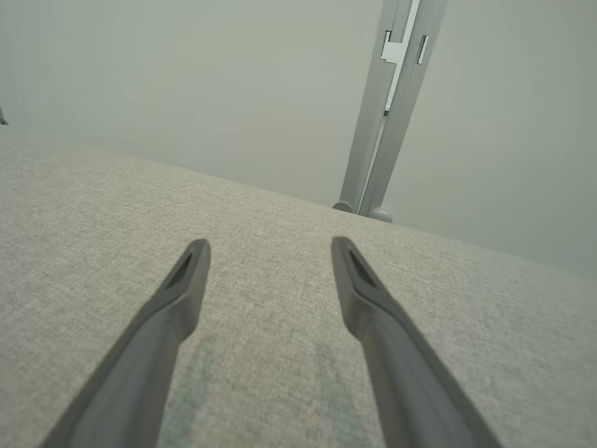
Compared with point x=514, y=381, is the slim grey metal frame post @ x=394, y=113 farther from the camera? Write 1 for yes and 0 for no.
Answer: 1
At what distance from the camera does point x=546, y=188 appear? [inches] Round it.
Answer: 18 inches
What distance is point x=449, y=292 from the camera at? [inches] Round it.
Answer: 7 inches
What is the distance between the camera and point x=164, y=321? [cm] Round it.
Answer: 7 centimetres
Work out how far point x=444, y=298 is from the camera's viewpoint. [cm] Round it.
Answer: 18 centimetres
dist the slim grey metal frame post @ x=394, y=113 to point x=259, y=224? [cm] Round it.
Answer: 36 centimetres
